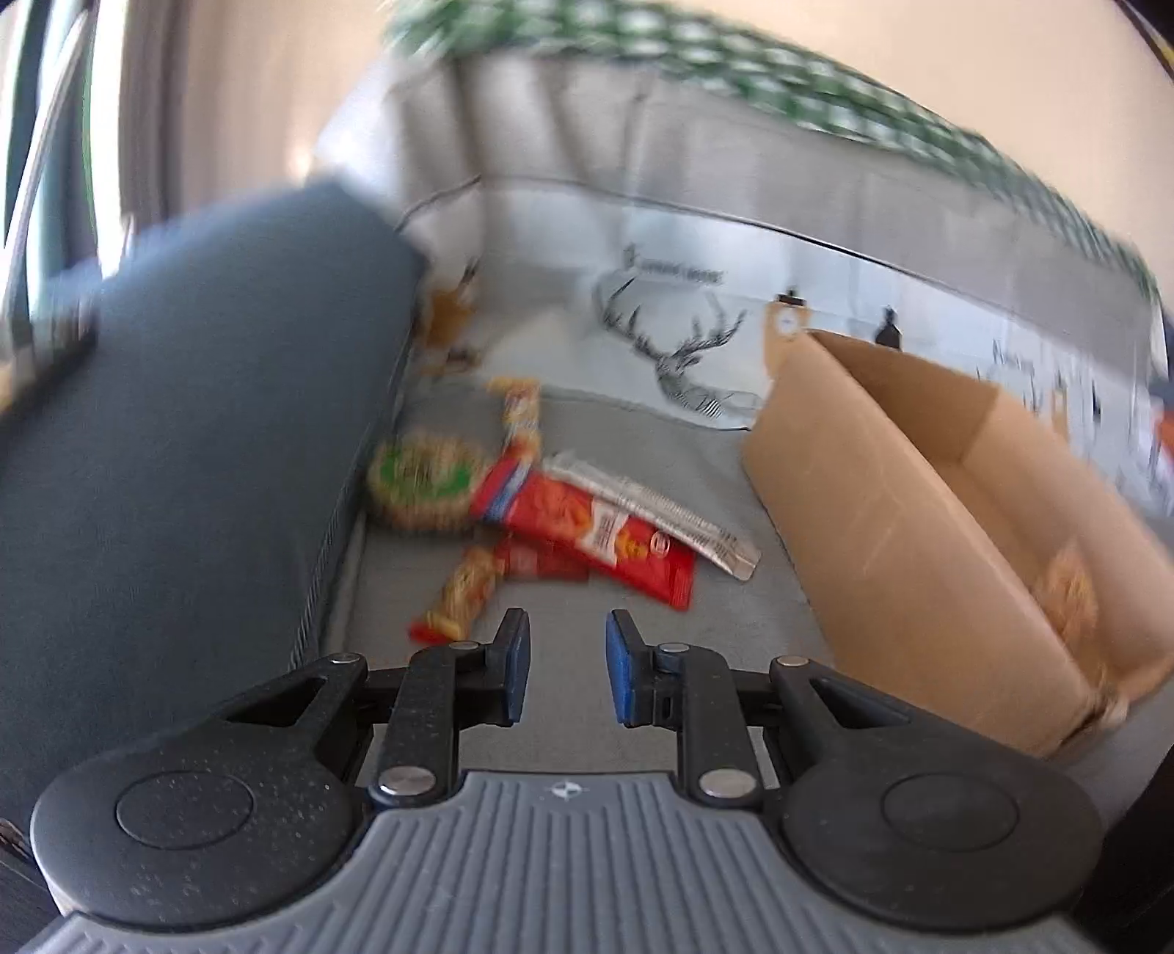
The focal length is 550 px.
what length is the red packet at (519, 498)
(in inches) 5.8
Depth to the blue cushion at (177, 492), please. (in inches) 5.1
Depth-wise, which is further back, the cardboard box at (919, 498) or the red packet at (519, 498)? red packet
